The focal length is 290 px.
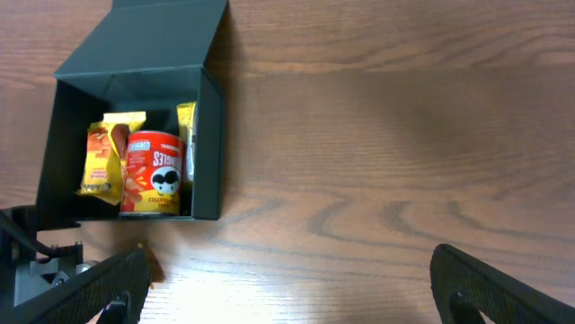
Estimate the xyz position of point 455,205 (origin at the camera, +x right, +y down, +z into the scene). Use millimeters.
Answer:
(211, 56, 357)

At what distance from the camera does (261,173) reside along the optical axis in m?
0.394

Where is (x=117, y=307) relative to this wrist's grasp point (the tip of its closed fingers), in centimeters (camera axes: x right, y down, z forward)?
(-4.9, 0.8, -1.0)

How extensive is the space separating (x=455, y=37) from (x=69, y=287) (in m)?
0.486

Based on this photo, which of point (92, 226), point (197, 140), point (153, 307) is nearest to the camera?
point (197, 140)

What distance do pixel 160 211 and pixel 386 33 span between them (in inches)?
15.22

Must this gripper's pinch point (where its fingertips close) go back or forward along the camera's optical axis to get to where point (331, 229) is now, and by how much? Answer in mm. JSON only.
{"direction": "forward", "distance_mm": 273}

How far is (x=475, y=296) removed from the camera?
0.071 meters

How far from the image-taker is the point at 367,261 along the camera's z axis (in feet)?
1.166

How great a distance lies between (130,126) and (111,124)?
0.026 meters

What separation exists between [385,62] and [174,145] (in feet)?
1.006

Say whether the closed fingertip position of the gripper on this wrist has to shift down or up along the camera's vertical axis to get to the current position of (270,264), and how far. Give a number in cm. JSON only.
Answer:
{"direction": "down", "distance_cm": 9.6}

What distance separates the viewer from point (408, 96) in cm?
39.3

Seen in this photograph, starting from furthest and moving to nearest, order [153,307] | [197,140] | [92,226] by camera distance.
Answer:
1. [92,226]
2. [153,307]
3. [197,140]

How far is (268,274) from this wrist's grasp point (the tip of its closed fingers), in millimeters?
292

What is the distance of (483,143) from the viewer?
369 millimetres

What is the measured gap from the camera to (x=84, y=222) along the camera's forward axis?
0.406 metres

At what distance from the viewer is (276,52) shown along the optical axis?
0.430 metres

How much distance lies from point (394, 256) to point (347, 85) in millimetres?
232

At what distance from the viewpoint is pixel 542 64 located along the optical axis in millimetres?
381

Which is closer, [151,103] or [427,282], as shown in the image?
[427,282]

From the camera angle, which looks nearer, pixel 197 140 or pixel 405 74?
pixel 197 140

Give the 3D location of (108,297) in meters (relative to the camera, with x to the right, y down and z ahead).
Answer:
(-0.047, 0.037, 0.077)

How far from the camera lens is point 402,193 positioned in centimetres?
36.7

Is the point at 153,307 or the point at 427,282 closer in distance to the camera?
the point at 427,282

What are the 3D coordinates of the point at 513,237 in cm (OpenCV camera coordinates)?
(27.2, 9.1, 34.3)

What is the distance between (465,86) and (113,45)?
46.9cm
